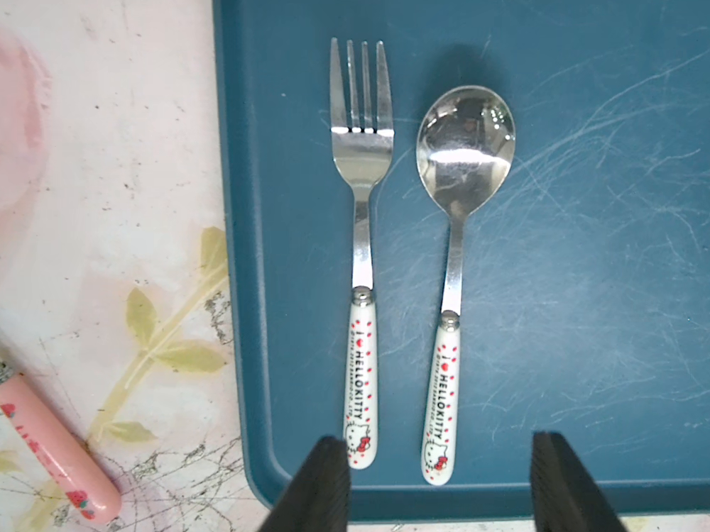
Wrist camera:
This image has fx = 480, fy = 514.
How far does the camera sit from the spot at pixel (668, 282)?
19.6 cm

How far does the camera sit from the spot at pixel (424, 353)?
22.2 cm

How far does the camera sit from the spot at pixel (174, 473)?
26.8 cm

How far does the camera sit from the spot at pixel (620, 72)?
16.1 cm

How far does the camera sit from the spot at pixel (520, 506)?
25.4 cm

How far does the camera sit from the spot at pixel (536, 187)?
18.3 cm

